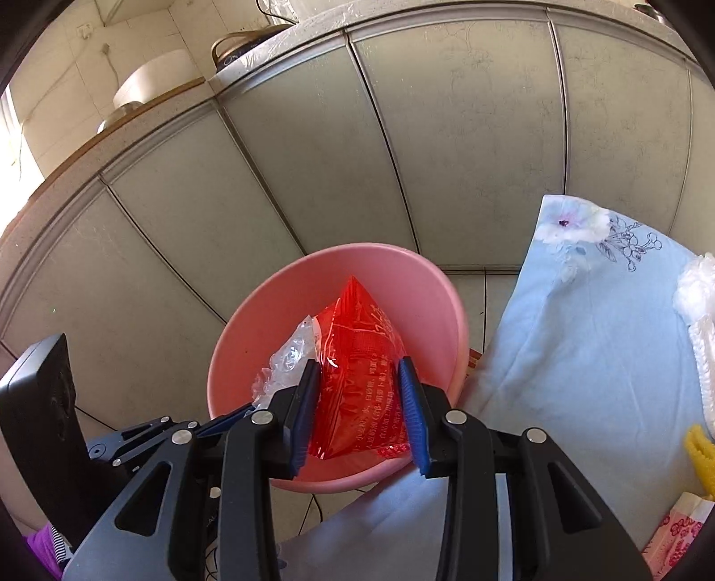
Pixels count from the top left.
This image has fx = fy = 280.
> Compute the norm of the vector from the surface at (260, 309) to the surface at (307, 395). Answer in mm.
Best guess: 202 mm.
> Let me know the depth of the surface at (245, 128). Answer in mm.
Roughly 586 mm.
> Is the surface at (308, 275) out past 130 mm from the camera? Yes or no?
Yes
> How far into the scene is the surface at (260, 309), counting from the camera (mm)?
Close to 281 mm.
> the camera and the surface at (198, 394) less than 300 mm apart? Yes or no?
No
